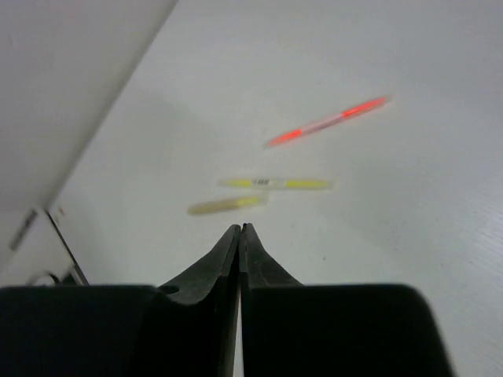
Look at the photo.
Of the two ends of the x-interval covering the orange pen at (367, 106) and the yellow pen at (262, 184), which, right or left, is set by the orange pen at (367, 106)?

Right

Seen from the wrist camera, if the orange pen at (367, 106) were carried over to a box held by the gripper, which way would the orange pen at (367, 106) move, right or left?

Left

